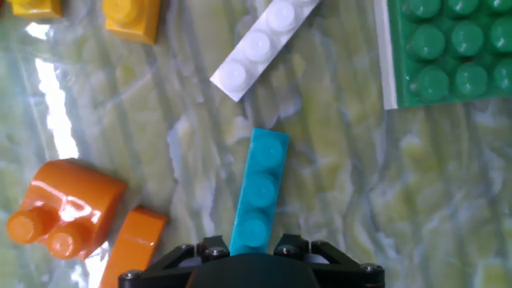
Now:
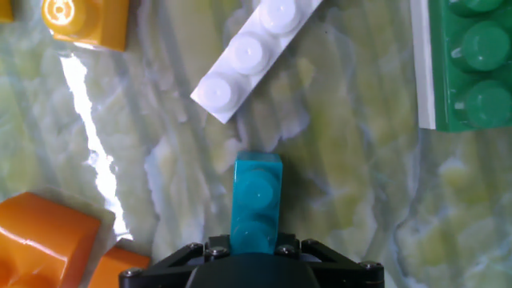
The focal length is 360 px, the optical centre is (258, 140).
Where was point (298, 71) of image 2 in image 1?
[293, 65]
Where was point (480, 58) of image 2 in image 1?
[425, 49]
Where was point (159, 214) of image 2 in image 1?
[177, 178]
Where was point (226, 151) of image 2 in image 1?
[235, 127]
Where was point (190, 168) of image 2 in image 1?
[205, 140]
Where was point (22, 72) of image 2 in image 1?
[67, 58]
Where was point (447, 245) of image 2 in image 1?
[408, 204]
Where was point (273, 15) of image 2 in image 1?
[277, 17]
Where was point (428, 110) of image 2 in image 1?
[391, 94]
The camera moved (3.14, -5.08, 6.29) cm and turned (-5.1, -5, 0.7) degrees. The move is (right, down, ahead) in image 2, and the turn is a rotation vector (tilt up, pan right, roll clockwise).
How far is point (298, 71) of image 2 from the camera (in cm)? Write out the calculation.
Same point in image 1: (293, 65)
Lens distortion: small
Corrected for the turn = (293, 65) rotated by (5.1, 5, -0.7) degrees = (325, 29)
Parallax in y = 29 - 71 = -42 px
Pixels from centre = 29 - 140 = -111 px
Depth = (focal length * move down - pixels from centre * move ahead) / parallax = (360 * (-5.08) - (-111) * 6.29) / (-42) = (-1828.8 - (-698.19)) / (-42) = -1130.61 / (-42) = 26.9 cm
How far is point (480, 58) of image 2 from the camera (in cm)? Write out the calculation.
Same point in image 1: (425, 49)
Lens distortion: small
Corrected for the turn = (425, 49) rotated by (5.1, 5, -0.7) degrees = (469, 6)
Parallax in y = 6 - 58 = -52 px
Pixels from centre = 6 - 140 = -134 px
Depth = (focal length * move down - pixels from centre * move ahead) / parallax = (360 * (-5.08) - (-134) * 6.29) / (-52) = (-1828.8 - (-842.86)) / (-52) = -985.94 / (-52) = 19.0 cm
